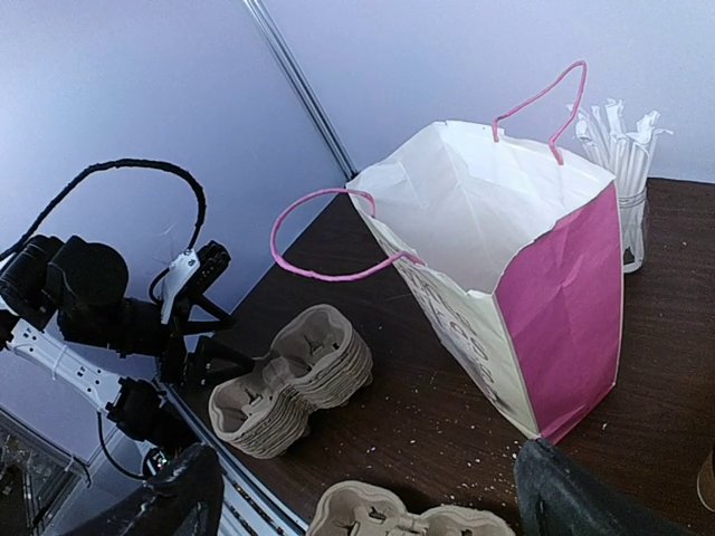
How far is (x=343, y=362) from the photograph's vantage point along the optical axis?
16.54 inches

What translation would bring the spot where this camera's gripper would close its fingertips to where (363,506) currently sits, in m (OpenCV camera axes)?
(-0.001, 0.211, 0.268)

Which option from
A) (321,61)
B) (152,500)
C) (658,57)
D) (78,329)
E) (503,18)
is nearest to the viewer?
(152,500)

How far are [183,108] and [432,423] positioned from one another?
75.2 cm

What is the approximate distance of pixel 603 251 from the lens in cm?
20.9

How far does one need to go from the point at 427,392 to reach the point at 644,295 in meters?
0.310

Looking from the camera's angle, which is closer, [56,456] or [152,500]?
[152,500]

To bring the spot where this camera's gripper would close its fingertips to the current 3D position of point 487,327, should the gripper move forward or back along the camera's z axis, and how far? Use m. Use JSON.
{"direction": "forward", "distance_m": 0.115}

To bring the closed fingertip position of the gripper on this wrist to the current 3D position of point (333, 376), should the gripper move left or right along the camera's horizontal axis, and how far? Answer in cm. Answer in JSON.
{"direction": "left", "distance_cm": 3.6}

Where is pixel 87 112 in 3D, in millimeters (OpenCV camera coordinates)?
(-528, -292, 554)

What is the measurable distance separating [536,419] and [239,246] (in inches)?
29.31

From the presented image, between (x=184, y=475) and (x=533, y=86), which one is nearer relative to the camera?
(x=184, y=475)

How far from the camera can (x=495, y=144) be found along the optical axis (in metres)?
0.300

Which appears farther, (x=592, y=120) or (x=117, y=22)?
(x=117, y=22)

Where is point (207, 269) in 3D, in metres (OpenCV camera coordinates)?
(-0.152, 0.005, 0.351)

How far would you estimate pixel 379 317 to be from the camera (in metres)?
0.582

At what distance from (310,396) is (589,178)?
0.368m

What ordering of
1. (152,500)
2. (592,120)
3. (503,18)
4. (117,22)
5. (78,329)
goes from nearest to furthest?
(152,500) < (78,329) < (592,120) < (503,18) < (117,22)

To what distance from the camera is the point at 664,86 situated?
412mm

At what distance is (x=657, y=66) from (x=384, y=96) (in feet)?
1.836

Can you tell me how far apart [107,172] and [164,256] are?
214 millimetres

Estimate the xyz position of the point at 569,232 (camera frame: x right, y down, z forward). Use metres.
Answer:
(0.116, -0.018, 0.192)

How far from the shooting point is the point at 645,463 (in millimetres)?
266

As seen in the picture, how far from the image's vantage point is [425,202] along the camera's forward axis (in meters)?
0.376

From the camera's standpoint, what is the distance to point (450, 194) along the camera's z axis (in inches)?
15.11

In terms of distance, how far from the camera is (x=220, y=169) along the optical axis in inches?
31.09

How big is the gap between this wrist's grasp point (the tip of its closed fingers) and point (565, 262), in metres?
0.170
